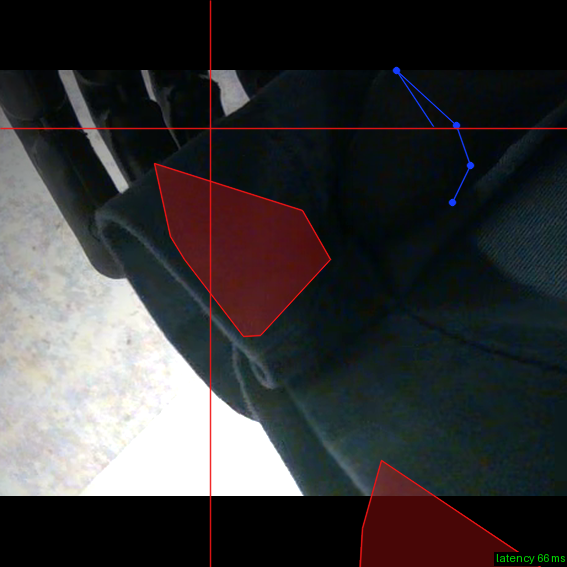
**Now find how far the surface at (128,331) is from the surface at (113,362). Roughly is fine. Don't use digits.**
four centimetres

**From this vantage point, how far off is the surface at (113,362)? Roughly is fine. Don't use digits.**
fifty-nine centimetres

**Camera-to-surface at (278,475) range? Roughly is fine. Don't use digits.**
forty centimetres

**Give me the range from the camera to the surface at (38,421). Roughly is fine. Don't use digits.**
fifty-six centimetres

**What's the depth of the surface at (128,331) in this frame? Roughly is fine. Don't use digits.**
fifty-nine centimetres

